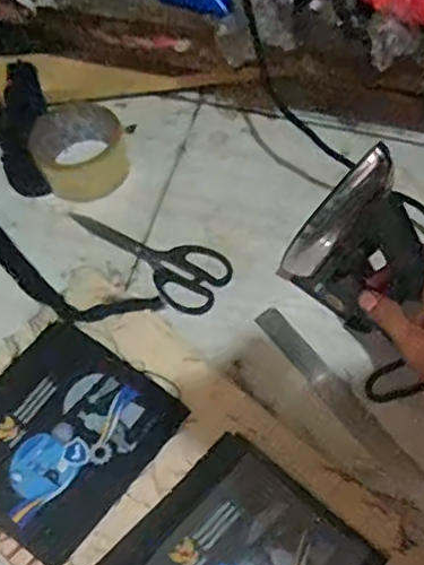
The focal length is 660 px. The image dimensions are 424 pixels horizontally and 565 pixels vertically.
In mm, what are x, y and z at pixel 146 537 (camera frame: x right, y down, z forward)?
(-54, 209, 524)

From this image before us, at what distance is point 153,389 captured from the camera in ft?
1.97

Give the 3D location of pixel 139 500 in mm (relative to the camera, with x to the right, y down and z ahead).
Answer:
(-62, 187, 554)

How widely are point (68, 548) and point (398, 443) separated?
301mm

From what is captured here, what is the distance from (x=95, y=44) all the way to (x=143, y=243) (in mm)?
225

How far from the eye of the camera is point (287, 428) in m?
0.57

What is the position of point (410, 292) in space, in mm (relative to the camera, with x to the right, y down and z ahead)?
(164, 8, 534)

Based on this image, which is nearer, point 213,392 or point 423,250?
point 423,250

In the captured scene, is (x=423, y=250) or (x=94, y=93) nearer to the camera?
(x=423, y=250)

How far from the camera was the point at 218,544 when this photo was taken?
1.713 feet

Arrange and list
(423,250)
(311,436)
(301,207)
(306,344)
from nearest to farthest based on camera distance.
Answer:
(423,250)
(311,436)
(306,344)
(301,207)

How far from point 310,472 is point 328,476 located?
0.02m

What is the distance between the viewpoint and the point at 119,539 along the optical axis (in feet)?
1.76

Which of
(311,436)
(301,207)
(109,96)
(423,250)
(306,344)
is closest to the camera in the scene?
(423,250)

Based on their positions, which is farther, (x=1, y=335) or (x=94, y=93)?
(x=94, y=93)

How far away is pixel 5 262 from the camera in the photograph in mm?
710

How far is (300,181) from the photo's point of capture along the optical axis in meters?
0.70

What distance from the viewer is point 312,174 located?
0.72m

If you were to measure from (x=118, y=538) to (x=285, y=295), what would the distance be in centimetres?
28.0

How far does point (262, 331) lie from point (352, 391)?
0.348 ft

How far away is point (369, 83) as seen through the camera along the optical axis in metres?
0.66

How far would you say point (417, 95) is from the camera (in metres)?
0.65

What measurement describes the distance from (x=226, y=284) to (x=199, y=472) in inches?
7.95
